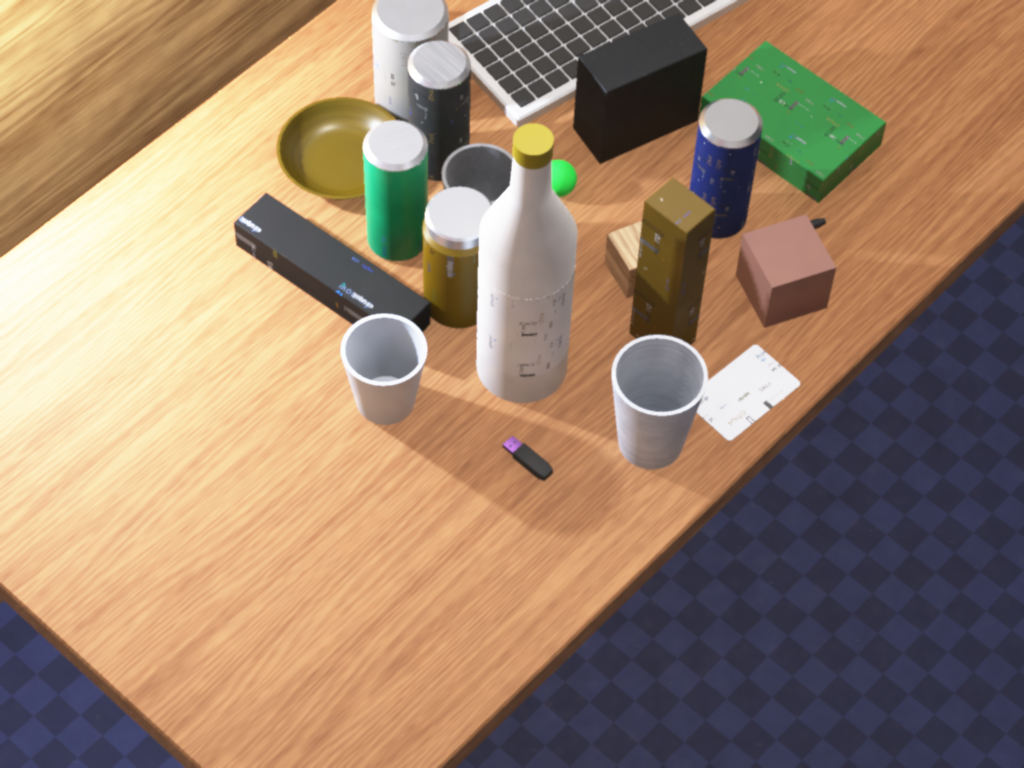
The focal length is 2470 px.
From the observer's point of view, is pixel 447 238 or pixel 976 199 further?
pixel 976 199

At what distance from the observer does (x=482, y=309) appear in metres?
1.977

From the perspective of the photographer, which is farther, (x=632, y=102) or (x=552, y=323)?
(x=632, y=102)

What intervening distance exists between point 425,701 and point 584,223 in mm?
478

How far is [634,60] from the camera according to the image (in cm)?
212.8

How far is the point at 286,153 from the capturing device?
2171 mm

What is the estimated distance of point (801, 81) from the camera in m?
2.206

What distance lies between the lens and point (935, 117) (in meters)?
2.230

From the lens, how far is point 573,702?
284.4 centimetres

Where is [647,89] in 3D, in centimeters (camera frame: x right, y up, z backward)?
(11.7, 25.4, -213.7)

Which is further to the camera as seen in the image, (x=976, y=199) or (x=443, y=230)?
(x=976, y=199)

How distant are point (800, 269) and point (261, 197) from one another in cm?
46.3

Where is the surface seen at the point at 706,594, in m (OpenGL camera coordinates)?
(0.230, -0.249, -2.925)

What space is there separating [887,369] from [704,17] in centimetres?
94.1

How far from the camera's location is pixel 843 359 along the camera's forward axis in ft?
6.837

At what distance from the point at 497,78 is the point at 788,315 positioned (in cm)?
35.1

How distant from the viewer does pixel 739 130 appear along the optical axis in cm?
204.4
